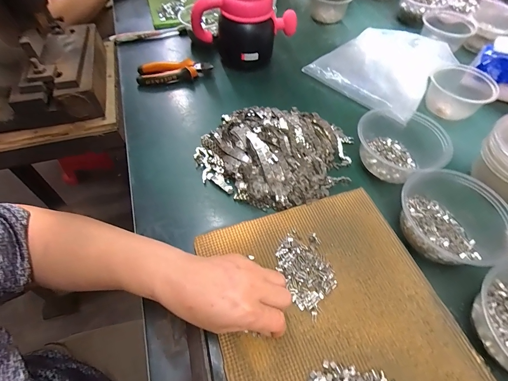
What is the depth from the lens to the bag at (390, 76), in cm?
61.1
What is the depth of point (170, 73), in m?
0.574
